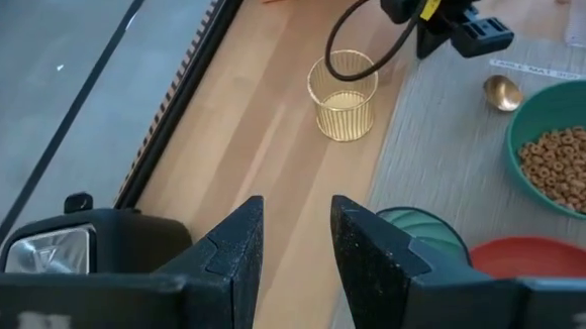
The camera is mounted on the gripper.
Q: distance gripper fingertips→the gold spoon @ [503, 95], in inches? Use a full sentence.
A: The separation between the fingertips and the gold spoon @ [503, 95] measures 17.1 in.
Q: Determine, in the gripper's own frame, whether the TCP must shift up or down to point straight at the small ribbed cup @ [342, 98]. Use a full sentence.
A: In the gripper frame, pointing straight at the small ribbed cup @ [342, 98] requires the gripper to move down.
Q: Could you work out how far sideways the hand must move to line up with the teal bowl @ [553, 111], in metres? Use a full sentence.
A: Compared with the fingertips, the teal bowl @ [553, 111] sits off to the side by 0.313 m to the right.
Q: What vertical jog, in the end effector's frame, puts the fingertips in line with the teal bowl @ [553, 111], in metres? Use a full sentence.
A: The up/down move of the end effector in its own frame that lines it up with the teal bowl @ [553, 111] is 0.027 m down.
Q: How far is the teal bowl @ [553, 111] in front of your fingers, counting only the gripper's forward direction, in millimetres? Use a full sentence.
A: The remaining forward travel before the fingers are even with the teal bowl @ [553, 111] is 262 mm.
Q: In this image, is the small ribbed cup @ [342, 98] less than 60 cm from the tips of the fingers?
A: yes
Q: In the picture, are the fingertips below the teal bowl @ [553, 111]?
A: Yes.
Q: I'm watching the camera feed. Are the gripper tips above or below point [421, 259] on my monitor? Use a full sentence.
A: In the picture, the gripper tips are above point [421, 259].
